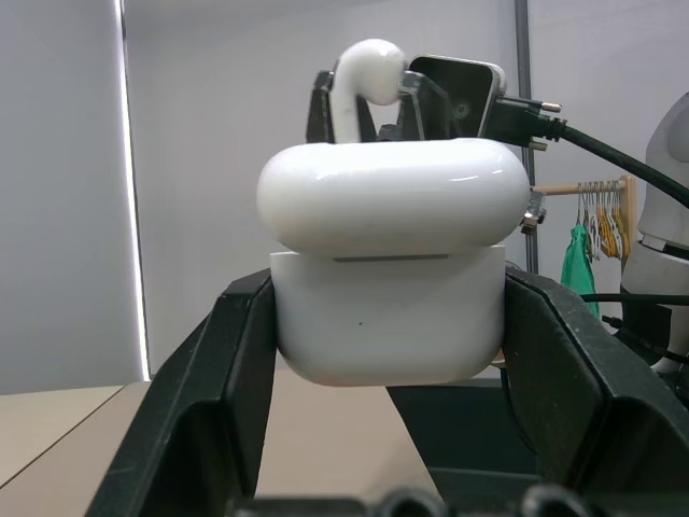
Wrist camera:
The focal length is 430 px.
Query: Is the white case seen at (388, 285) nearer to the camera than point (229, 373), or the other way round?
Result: Point (229, 373).
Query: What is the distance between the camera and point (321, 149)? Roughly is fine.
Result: About 8 cm.
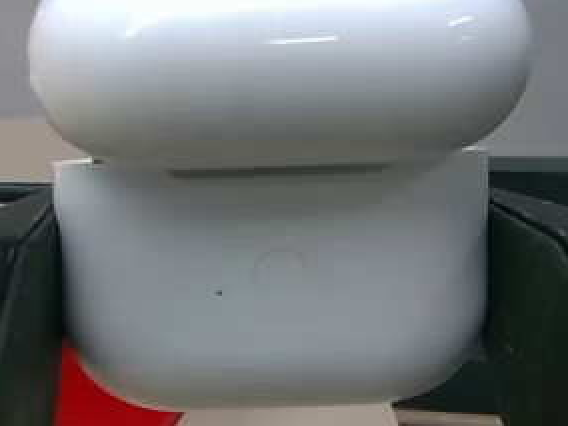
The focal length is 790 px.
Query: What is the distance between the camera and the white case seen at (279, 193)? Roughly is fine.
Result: About 9 cm.
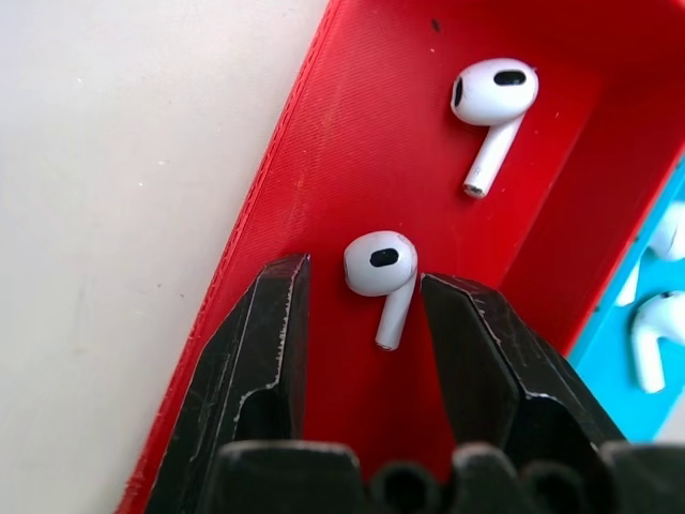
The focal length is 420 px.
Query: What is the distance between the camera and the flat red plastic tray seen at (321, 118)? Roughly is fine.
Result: About 10 cm.
